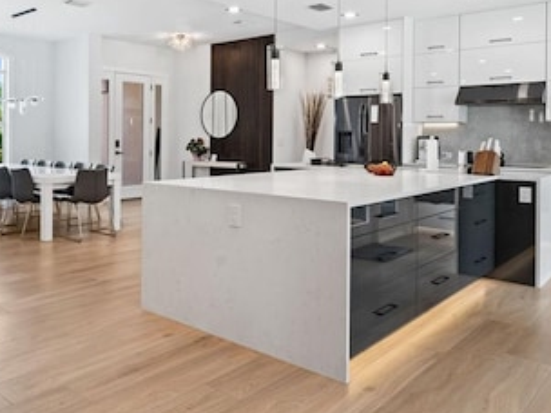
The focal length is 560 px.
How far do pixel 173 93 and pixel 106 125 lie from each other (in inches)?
63.4

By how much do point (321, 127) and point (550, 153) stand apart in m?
3.60

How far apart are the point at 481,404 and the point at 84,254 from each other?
3688 mm

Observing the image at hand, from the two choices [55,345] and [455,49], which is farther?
[455,49]

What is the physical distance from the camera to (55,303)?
3.72 m

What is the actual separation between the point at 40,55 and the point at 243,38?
3373mm

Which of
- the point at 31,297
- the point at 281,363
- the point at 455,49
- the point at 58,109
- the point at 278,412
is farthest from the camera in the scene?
the point at 58,109

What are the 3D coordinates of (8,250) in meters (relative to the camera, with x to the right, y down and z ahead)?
(-2.64, 0.45, 5.23)

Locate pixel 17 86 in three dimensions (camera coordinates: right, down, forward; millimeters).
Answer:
(-4110, -1907, 8214)

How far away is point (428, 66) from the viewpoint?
686 cm

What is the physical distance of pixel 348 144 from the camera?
7.50 meters

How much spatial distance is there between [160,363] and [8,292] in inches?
66.2

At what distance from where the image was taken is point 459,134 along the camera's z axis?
7.11 meters

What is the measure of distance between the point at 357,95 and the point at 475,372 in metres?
4.77

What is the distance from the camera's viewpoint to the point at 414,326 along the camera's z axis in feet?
12.2

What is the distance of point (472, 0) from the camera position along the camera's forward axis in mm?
6043

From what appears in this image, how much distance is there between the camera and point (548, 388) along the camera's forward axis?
9.76 feet

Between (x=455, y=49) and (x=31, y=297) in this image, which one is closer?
(x=31, y=297)

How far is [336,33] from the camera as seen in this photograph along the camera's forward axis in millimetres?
7998

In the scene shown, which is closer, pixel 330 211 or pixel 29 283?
pixel 330 211

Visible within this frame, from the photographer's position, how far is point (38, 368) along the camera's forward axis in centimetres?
272

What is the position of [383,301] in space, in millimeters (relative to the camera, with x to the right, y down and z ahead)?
(535, 480, 3153)

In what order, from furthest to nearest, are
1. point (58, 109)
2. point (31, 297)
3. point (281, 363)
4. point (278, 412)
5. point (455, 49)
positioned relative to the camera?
point (58, 109)
point (455, 49)
point (31, 297)
point (281, 363)
point (278, 412)
